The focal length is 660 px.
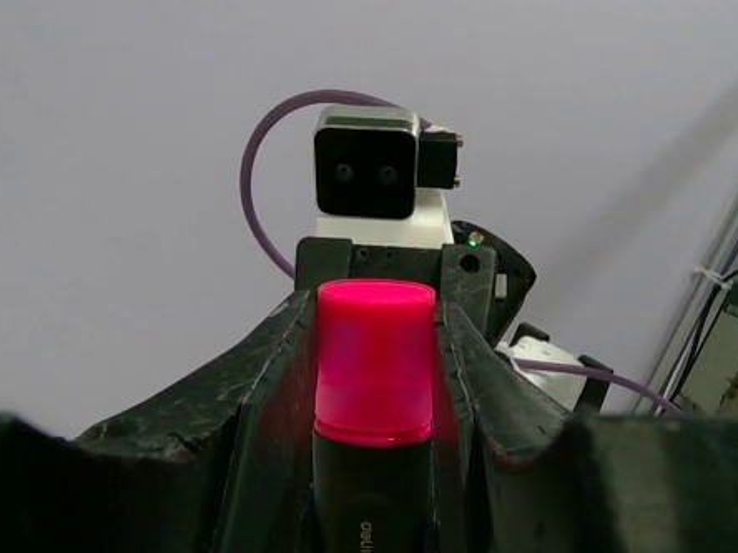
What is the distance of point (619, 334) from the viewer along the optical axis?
770mm

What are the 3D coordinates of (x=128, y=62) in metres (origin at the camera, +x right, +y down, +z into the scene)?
(-0.274, -0.245, 0.744)

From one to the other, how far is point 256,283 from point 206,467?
28.59 inches

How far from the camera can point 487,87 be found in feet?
2.39

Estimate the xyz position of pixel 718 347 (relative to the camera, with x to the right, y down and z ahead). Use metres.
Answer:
(1.914, 0.392, 3.488)

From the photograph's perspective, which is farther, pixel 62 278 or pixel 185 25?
pixel 62 278

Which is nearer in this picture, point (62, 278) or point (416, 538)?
point (416, 538)

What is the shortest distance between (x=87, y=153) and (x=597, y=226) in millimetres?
600

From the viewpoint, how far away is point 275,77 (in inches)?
29.08

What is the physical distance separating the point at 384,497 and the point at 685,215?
0.71 metres

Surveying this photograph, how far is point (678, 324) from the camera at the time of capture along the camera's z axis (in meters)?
0.76

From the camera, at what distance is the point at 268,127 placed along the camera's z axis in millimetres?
745

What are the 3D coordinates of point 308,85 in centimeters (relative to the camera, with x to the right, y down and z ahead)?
(-6.9, -21.8, 73.8)

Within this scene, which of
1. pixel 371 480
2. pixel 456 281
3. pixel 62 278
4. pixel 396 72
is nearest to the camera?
pixel 371 480

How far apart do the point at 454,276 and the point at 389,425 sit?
0.336 ft

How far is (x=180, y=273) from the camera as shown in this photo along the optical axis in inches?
30.79

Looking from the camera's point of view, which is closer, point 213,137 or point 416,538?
point 416,538

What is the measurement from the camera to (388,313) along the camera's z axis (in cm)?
13.9

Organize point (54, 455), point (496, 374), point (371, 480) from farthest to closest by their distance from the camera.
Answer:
point (371, 480)
point (496, 374)
point (54, 455)

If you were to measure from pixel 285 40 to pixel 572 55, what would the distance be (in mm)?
327

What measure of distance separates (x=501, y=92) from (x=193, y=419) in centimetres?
70.7

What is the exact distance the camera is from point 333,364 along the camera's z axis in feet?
0.47

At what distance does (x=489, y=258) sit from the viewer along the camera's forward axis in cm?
24.4
